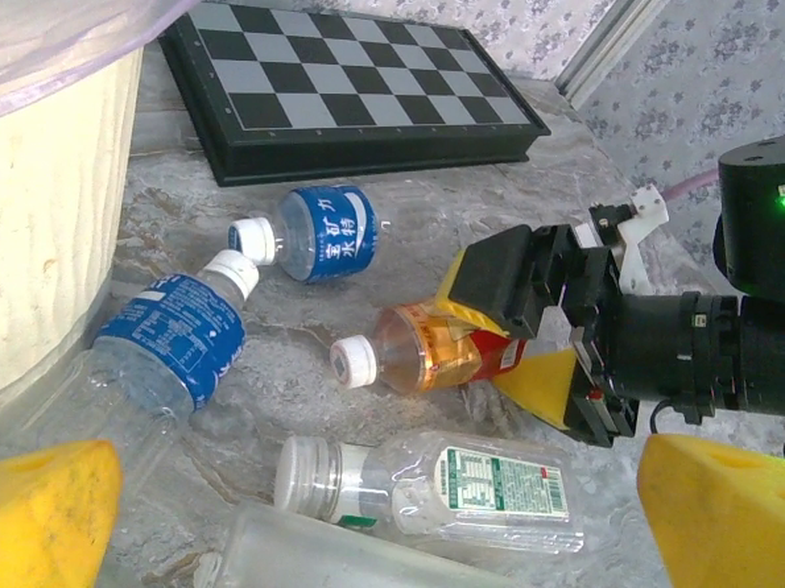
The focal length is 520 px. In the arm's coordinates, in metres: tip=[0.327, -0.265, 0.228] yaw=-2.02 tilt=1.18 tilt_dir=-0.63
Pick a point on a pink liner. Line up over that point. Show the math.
Pink liner: pixel (60, 34)
Going straight down, the gripper lands: below the picture
Error right in the picture ≈ -0.074 m
Error up in the picture ≈ 0.064 m
Picture right, in the arm's axes = (cos(yaw), sin(yaw)) = (cos(-2.02), sin(-2.02)) = (-0.434, -0.901)
Picture up, in the arm's axes = (-sin(yaw), cos(yaw)) = (0.901, -0.434)
Move = error right × picture right + error up × picture up = -0.074 × (-0.434, -0.901) + 0.064 × (0.901, -0.434) = (0.090, 0.039) m
Goal = tip + move = (0.327, -0.265) + (0.090, 0.039) = (0.417, -0.226) m
Length of the move = √(0.090² + 0.039²) = 0.098 m
Lined up before moving (within 0.02 m)? 0.098 ≥ 0.02, so no
